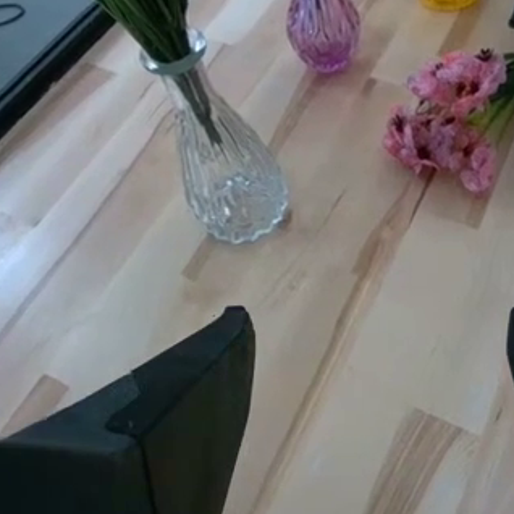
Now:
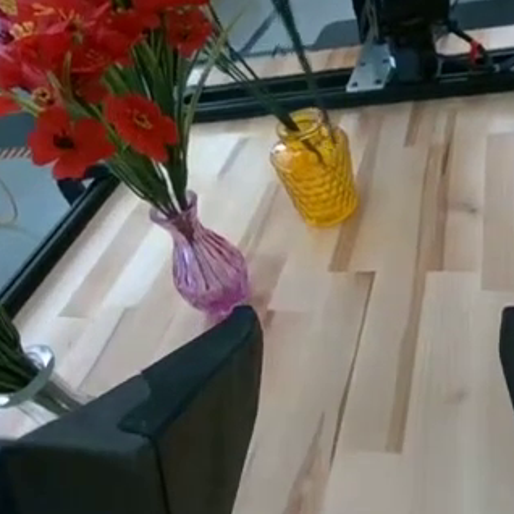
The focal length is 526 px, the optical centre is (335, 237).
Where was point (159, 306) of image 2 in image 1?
[263, 44]
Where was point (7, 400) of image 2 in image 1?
[163, 68]
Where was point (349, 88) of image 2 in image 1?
out of view
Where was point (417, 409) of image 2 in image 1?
[499, 197]
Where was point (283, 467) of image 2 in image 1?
[365, 214]
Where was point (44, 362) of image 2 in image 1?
[199, 43]
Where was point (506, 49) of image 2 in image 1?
out of view
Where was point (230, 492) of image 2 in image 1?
on the gripper
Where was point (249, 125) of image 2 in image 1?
out of view
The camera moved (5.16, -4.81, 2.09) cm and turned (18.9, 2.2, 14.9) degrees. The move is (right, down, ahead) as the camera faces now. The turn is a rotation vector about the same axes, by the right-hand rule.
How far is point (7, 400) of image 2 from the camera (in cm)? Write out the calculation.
Match in image 1: (163, 68)
Lens distortion: small
Without the rotation = (163, 68) rotated by (-18.9, -2.2, -14.9) degrees = (132, 295)
Disparity in x = 132 - 7 = 125 px
Pixels from centre = 132 - 335 = -203 px
Depth = (focal length × move right - pixels from centre × move ahead) / disparity = (526 × 5.16 - (-203) × 2.09) / 125 = (2714.16 - (-424.27)) / 125 = 3138.43 / 125 = 25.1 cm
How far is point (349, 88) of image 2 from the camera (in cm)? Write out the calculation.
Match in image 1: out of view, so can't triangulate
Depth by eye ≈ 65.1 cm
